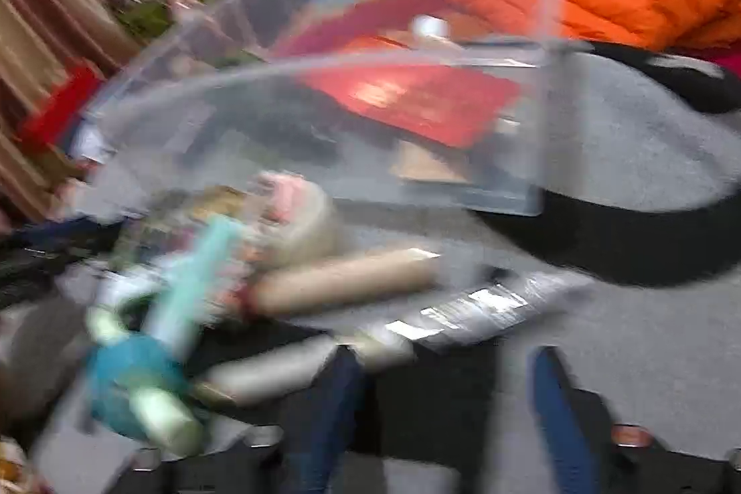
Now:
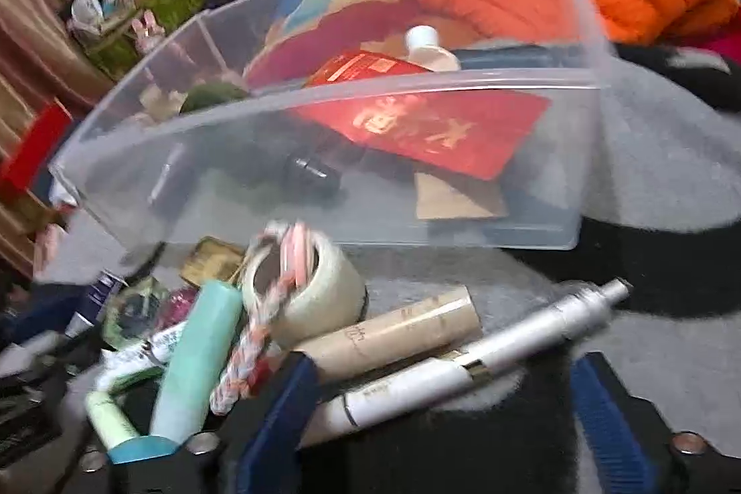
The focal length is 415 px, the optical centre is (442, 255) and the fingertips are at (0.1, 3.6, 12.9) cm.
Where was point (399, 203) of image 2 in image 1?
[386, 166]
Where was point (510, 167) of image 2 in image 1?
[482, 140]
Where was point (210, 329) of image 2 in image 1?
[209, 255]
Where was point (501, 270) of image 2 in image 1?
[469, 230]
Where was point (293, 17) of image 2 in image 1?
[325, 1]
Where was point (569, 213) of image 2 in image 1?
[532, 185]
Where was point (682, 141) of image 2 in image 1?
[656, 134]
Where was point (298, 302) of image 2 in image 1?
[285, 236]
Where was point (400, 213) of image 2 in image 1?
[387, 174]
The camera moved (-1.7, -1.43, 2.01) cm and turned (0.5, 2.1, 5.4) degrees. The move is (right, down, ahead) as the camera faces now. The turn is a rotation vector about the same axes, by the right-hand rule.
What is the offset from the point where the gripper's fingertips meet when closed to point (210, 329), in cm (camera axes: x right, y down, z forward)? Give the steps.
In image 1: (209, 255)
Lens distortion: too large to triangulate
Depth ~ 12.2 cm
Right of the camera ~ -7.8 cm
Down from the camera ~ 2.5 cm
Offset = (right, down, depth) - fingertips = (-7.8, 2.5, 12.2) - (0.1, 3.6, 12.9) = (-7.9, -1.1, -0.7) cm
Between the fingers? no
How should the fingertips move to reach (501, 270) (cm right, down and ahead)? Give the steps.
In image 1: (469, 230)
Lens distortion: small
Without the rotation = (469, 230) rotated by (-0.5, -2.1, -5.4) degrees = (451, 232)
Parallax in x = 451 - 501 = -50 px
Pixels from centre = 451 - 442 = 9 px
Depth = (focal length * move right - pixels from centre * move ahead) / parallax = (415 * (-1.7) - 9 * 2.01) / (-50) = (-705.5 - 18.09) / (-50) = -723.59 / (-50) = 14.5 cm
Right of the camera = (x - centre x) * depth / focal length = (501 - 442) * 14.5 / 415 = 2.1 cm
Down from the camera = (y - centre y) * depth / focal length = (270 - 255) * 14.5 / 415 = 0.5 cm
Offset = (right, down, depth) - fingertips = (2.1, 0.5, 14.5) - (0.1, 3.6, 12.9) = (2.0, -3.1, 1.6) cm
Between the fingers? no
